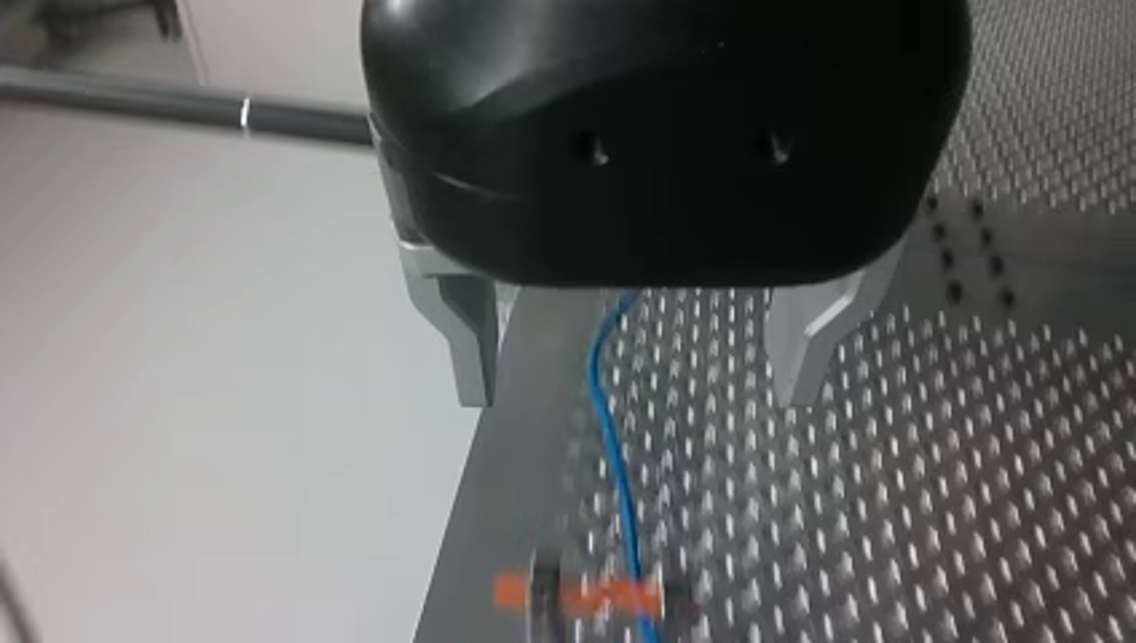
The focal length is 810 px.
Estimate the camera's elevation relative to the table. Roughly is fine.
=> around 0.31 meters
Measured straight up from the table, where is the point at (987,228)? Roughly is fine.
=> around 0.00 meters
